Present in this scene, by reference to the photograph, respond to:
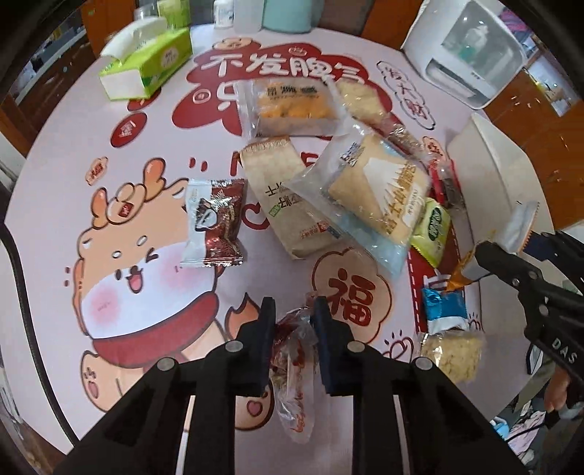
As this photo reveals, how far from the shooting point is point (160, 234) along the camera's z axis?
0.180 meters

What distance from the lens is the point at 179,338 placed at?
0.527 ft

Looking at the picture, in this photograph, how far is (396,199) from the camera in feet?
0.634

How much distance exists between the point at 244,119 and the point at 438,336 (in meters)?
0.289

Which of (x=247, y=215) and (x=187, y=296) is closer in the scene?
(x=187, y=296)

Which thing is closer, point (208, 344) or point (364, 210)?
point (208, 344)

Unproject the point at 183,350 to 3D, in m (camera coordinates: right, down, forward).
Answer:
(-0.089, 0.086, 0.158)

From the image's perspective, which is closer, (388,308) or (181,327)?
(181,327)

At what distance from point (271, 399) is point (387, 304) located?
0.447 ft

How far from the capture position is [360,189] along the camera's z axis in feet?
0.617

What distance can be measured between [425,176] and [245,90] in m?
0.231

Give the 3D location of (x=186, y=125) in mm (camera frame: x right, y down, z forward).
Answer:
(-121, -142, 214)

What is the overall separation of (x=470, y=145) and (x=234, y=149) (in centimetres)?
31.5

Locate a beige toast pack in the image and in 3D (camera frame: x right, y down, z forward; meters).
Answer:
(288, 205), at (-0.001, -0.036, 0.189)

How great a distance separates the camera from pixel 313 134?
219 mm

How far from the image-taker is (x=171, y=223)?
0.604ft

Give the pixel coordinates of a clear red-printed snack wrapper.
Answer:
(294, 365)

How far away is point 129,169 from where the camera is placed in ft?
0.624

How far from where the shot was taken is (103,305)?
0.153 meters
